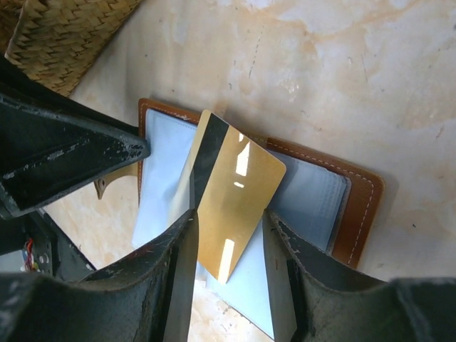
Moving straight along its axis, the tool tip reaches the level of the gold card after 17 mm.
